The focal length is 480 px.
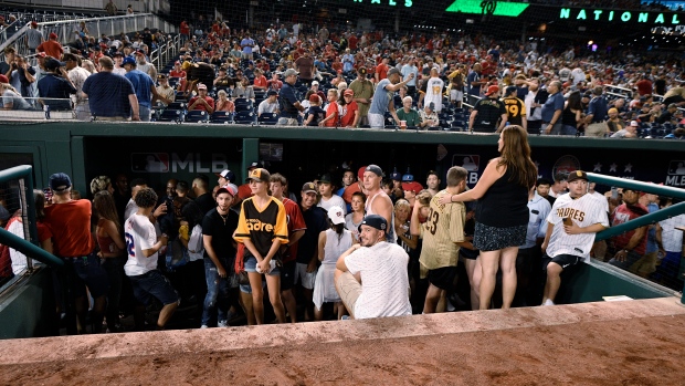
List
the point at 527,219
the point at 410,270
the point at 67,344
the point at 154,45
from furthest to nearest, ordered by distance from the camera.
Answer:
the point at 154,45, the point at 410,270, the point at 527,219, the point at 67,344

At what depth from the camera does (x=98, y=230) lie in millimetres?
4418

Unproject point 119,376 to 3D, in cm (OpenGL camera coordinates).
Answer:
(-83, -69, -181)

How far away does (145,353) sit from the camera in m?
1.97

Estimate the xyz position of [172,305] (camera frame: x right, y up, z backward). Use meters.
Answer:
(-1.55, -1.03, -4.41)

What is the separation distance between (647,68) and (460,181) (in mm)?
22683

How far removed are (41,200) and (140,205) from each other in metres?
0.75

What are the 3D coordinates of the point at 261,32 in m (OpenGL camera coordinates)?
(-2.72, 5.36, -16.11)

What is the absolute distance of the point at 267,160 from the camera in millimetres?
7461

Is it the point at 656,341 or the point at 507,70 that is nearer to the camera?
the point at 656,341

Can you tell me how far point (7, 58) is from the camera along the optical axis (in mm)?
7641

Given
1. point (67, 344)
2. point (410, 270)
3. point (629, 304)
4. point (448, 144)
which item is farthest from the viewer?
point (448, 144)

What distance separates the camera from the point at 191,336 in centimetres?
213

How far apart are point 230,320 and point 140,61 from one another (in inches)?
222

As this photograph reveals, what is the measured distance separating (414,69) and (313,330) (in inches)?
384

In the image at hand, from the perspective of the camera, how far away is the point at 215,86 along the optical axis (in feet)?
30.2

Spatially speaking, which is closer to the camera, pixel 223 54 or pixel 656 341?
pixel 656 341

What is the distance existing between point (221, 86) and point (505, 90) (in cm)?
521

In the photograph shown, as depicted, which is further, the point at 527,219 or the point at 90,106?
the point at 90,106

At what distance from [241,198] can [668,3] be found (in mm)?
29700

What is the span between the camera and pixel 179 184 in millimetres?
5820

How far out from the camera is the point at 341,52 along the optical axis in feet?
53.2

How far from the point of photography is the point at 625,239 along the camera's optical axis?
4672 mm
